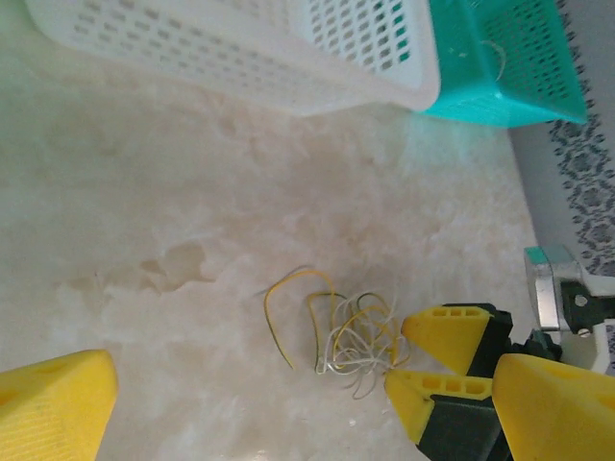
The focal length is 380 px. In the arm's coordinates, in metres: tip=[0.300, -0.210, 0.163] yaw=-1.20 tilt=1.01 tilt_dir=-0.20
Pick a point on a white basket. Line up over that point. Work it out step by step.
White basket: at (300, 57)
Going straight down, the gripper lands at: (125, 365)
Gap right in the image ≈ 0.024 m
Gap up in the image ≈ 0.137 m
Image right, in the arm's axes = (cos(yaw), sin(yaw)) = (cos(-1.20), sin(-1.20)) = (0.362, -0.932)
Image up, in the arm's axes = (-sin(yaw), cos(yaw)) = (0.932, 0.362)
Move = gap right × image right + gap up × image up = 0.024 × (0.362, -0.932) + 0.137 × (0.932, 0.362) = (0.136, 0.027) m
Goal = tip + move = (0.300, -0.210) + (0.136, 0.027) = (0.436, -0.183) m
Distance to move = √(0.136² + 0.027²) = 0.139 m
Already lined up (within 0.02 m)? 0.139 ≥ 0.02, so no
